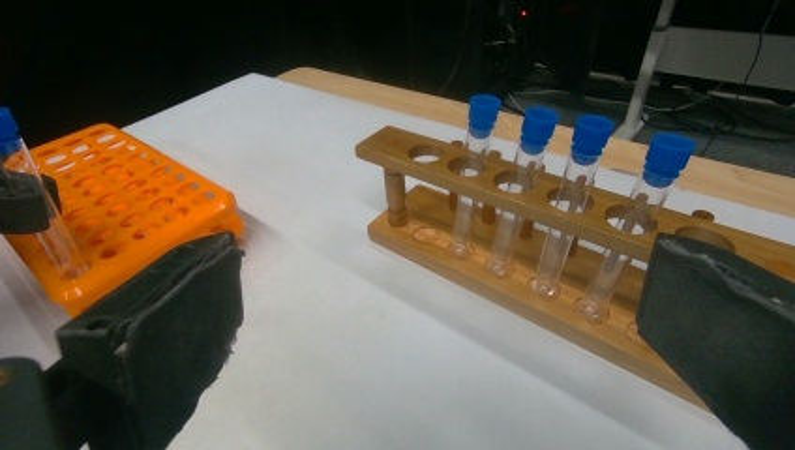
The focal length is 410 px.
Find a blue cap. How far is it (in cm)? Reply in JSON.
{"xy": [484, 104], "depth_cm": 21.6}
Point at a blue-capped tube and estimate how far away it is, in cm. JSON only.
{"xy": [672, 147], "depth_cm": 16.5}
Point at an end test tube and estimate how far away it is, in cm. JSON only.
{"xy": [595, 126], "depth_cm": 18.4}
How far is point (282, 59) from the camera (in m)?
1.449
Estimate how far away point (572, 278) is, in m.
0.259
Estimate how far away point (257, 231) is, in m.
0.344
